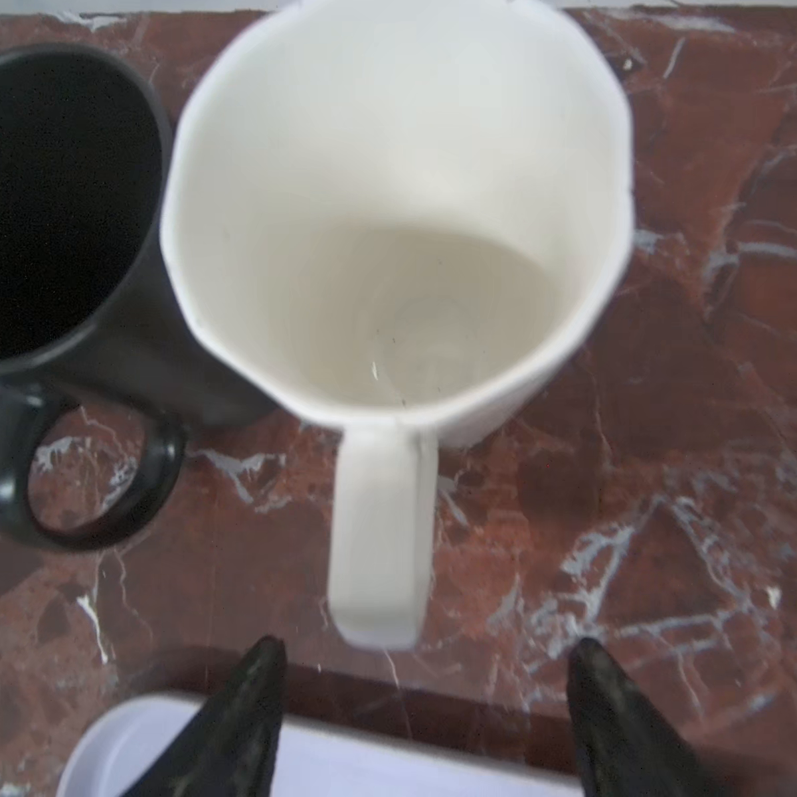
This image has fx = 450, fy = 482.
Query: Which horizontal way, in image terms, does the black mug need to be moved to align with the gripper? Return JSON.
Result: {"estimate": "right"}
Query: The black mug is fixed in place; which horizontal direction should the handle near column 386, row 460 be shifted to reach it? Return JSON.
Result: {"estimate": "left"}
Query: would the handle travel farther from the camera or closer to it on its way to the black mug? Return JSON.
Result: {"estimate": "farther"}
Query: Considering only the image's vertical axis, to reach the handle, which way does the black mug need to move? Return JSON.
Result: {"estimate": "down"}
